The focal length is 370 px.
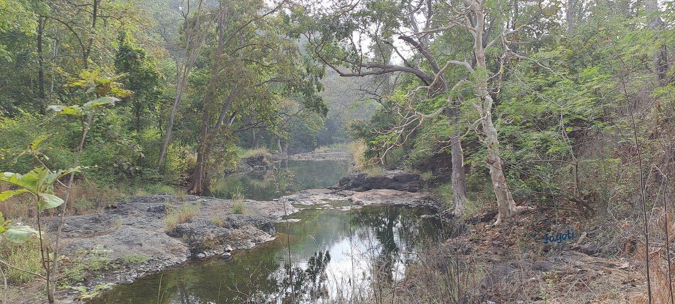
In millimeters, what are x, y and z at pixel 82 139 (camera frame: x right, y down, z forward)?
(-1457, -69, 2102)

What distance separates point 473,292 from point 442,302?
26.3 inches

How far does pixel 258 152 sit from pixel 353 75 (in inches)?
923

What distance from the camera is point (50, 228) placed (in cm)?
731

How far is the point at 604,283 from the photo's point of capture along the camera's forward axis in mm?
3670

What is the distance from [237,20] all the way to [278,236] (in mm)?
10328

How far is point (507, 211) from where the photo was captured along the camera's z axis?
7934 mm

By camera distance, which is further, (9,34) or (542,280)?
(9,34)

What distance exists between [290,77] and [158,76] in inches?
203

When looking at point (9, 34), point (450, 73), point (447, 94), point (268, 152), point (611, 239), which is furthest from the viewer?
point (268, 152)

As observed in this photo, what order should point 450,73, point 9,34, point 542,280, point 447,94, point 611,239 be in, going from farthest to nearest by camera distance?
point 9,34 > point 450,73 > point 447,94 > point 611,239 > point 542,280

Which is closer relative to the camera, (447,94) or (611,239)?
(611,239)

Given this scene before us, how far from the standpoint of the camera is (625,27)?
33.3 ft

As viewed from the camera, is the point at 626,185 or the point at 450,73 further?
the point at 450,73

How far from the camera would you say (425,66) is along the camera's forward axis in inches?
535

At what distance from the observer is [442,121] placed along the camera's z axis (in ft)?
24.7

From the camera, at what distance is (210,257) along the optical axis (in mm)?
7820

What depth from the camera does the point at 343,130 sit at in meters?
51.2

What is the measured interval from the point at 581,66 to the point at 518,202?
15.5ft

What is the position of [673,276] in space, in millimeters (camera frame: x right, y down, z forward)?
(2441, 906, 2670)

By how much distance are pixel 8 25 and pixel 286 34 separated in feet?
29.7

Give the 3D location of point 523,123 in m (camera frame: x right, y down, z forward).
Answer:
(4.45, -0.68, 8.79)

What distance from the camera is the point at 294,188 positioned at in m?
18.7
